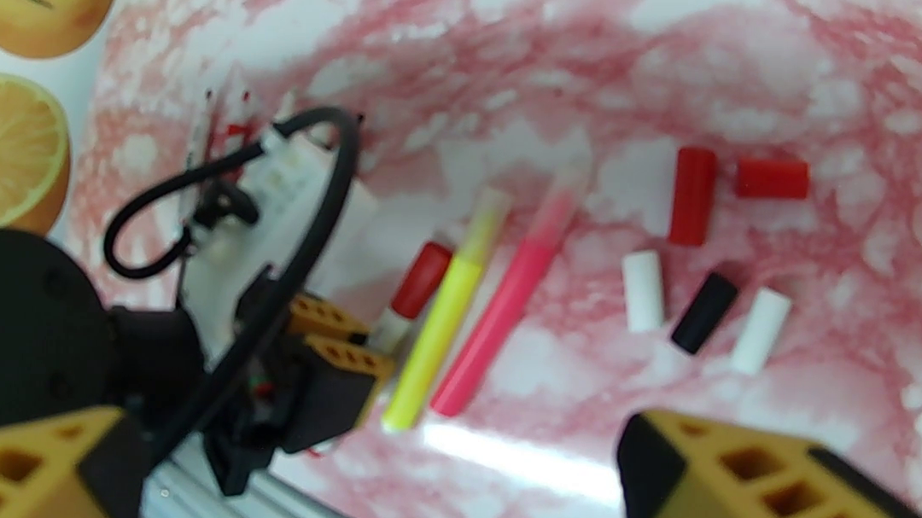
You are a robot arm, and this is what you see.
If a banner gradually covered the image from the top down, which of the yellow pen near (428, 356) or the red cap near (428, 268) would be hidden first?
the red cap

If you push the pen cap near (493, 204) sideways from its right side, as seen from the camera, does it move away from the gripper or toward the gripper?
toward the gripper

